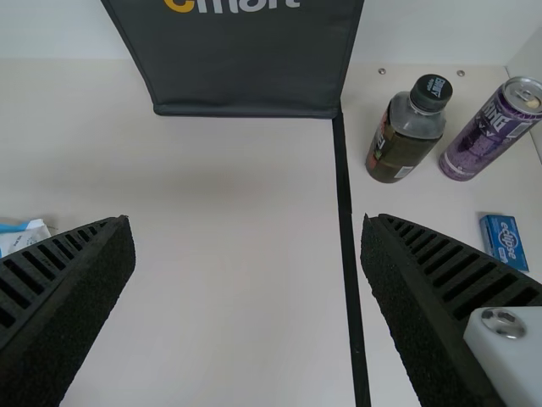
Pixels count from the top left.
Does the spot at x=1, y=309 lie beyond 10 centimetres of the camera?
nope

Quick one: depth of the spot at x=248, y=190? No need to be exact.
48 centimetres

Please identify which of the spot at x=135, y=173 and the spot at x=295, y=373 is nearest the camera.
the spot at x=295, y=373

What's the range from the camera to the spot at x=43, y=135? No need to be exact.
52 centimetres

Please determine how far apart the spot at x=467, y=145 and the spot at x=440, y=85 are. No need to be exact.
13 centimetres

Check which of the spot at x=440, y=85 and the spot at x=467, y=145 is farther from the camera.
the spot at x=467, y=145

How long would a straight line from the spot at x=43, y=135 to the spot at x=295, y=373 be? No need to be exact.
51 centimetres

